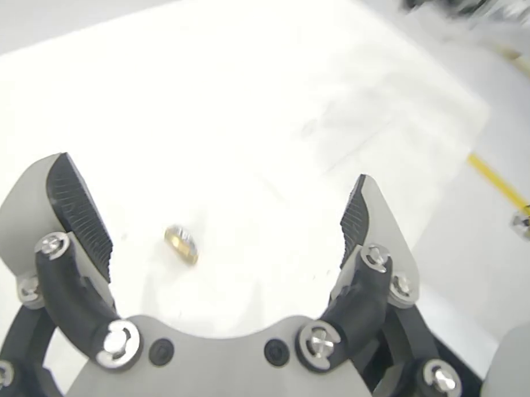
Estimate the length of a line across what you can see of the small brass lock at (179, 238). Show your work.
Actual size ≈ 5.0 cm
Edge pixels: (168, 226), (198, 258)
Size in pixels = √((198 - 168)² + (258 - 226)²) = 44 px
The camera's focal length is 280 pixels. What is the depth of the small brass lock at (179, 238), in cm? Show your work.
Depth = focal length · actual size / size in pixels = 280 · 5.0 / 44 = 31.8 cm
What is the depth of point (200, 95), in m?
0.432
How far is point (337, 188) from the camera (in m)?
0.400
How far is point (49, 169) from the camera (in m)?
0.094
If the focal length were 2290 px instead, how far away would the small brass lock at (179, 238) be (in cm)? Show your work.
Depth = focal length · actual size / size in pixels = 2290 · 5.0 / 44 = 260.2 cm
